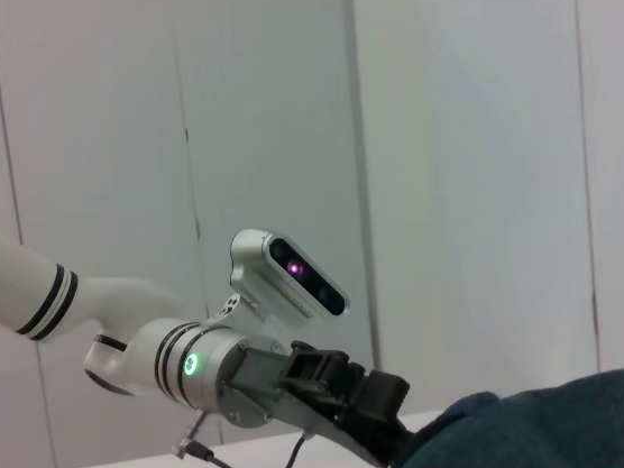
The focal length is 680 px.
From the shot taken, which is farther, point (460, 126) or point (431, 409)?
point (431, 409)

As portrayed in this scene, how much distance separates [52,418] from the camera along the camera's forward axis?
4.861 ft

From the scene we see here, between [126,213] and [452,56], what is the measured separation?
804 millimetres

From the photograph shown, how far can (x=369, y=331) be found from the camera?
1509mm

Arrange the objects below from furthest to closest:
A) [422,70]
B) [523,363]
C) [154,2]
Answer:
[154,2]
[422,70]
[523,363]

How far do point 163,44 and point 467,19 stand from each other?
2.449ft

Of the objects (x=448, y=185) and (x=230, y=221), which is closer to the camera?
(x=448, y=185)

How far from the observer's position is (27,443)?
1.485m

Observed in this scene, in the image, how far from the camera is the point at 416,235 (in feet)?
3.801

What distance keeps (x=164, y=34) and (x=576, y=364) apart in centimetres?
105.7

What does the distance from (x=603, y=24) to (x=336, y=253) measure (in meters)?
0.916

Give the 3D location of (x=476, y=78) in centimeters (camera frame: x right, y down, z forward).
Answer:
(21.2, -20.1, 87.5)

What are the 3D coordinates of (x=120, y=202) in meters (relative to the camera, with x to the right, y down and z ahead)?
(-0.403, -0.066, 1.443)

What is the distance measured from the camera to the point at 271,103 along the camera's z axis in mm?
1447

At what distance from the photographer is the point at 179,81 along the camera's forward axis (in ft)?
4.684

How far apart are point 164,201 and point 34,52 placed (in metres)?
0.393

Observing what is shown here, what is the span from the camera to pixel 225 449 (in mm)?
788

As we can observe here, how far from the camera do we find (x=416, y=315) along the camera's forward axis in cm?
120.3

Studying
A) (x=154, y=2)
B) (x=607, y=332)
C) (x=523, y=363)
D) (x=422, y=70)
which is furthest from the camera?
(x=154, y=2)

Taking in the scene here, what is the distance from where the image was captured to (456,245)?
0.992 m

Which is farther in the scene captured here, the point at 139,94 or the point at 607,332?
the point at 139,94

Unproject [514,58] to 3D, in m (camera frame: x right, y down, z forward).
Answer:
(0.232, -0.201, 0.779)

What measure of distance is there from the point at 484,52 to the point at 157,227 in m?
0.842
